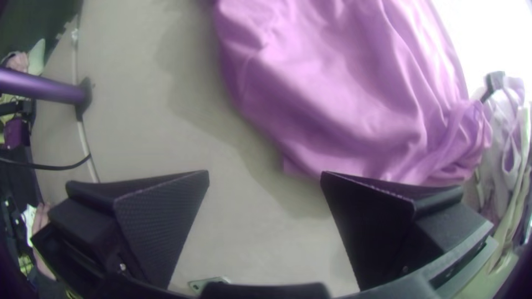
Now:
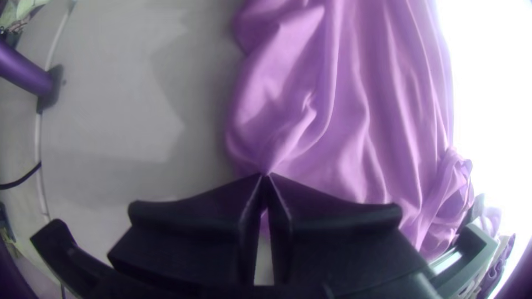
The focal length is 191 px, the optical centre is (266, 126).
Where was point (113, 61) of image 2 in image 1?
[126, 50]
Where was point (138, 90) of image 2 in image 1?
[148, 55]
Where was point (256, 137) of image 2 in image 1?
[224, 38]
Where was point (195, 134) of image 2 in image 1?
[191, 59]
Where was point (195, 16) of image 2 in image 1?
[169, 0]
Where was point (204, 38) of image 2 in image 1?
[179, 8]
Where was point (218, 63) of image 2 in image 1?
[193, 16]
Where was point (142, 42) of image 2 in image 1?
[141, 30]
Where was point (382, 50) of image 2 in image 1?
out of view
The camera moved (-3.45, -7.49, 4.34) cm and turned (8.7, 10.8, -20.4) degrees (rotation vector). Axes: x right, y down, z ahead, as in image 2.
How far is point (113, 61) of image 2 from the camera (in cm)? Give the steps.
Same point in image 1: (126, 50)
Lens distortion: too large to triangulate
Depth ≈ 11.9 cm
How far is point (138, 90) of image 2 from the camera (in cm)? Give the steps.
Same point in image 1: (148, 55)
Lens distortion: too large to triangulate
Depth ≈ 12.0 cm
